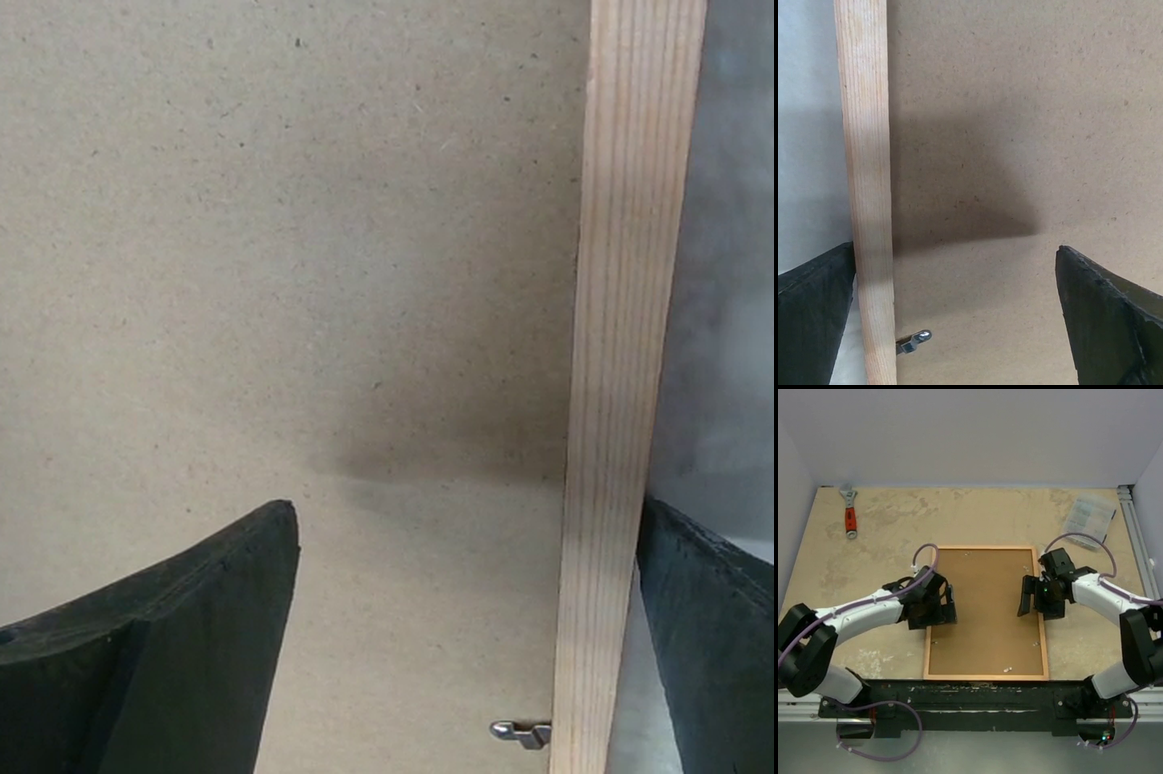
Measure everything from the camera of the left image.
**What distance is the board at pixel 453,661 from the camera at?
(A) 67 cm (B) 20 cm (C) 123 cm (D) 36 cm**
B

